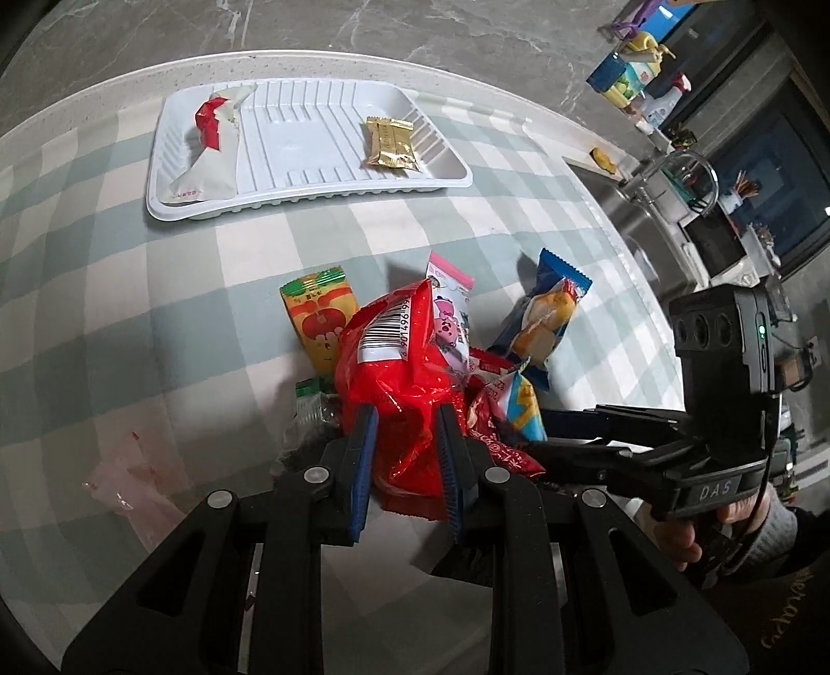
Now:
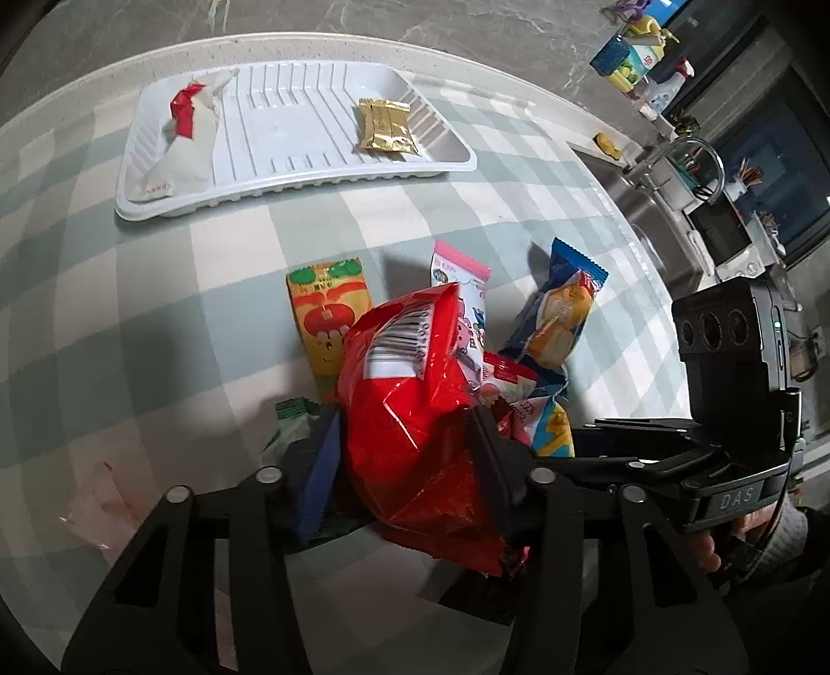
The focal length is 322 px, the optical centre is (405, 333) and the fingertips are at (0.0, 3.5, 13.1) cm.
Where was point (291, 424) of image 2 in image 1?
[307, 398]
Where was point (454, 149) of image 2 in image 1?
[452, 166]
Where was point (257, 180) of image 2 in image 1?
[275, 191]
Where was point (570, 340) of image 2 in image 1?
[552, 340]
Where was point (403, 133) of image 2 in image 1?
[406, 150]
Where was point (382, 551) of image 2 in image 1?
[378, 522]
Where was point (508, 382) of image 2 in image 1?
[492, 373]
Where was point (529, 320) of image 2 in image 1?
[516, 322]
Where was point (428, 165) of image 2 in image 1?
[428, 181]
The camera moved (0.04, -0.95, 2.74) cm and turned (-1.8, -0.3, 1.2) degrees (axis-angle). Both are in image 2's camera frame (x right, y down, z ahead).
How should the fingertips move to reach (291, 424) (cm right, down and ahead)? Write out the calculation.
In image 1: (307, 398)
Lens distortion: too large to triangulate
Estimated depth ~ 12.4 cm
Right of the camera ~ -4.7 cm
Down from the camera ~ 3.8 cm
From the fingertips = (right, down, depth) - fingertips = (-4.7, 3.8, 12.4) - (0.0, 3.5, 13.1) = (-4.7, 0.3, -0.7) cm
Between the fingers? maybe
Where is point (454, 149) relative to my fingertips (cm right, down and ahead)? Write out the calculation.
In image 1: (452, 166)
Lens distortion: too large to triangulate
Estimated depth ~ 25.3 cm
Right of the camera ~ 4.4 cm
Down from the camera ~ -16.5 cm
From the fingertips = (right, down, depth) - fingertips = (4.4, -16.5, 25.3) - (0.0, 3.5, 13.1) = (4.4, -20.0, 12.2) cm
Between the fingers? no
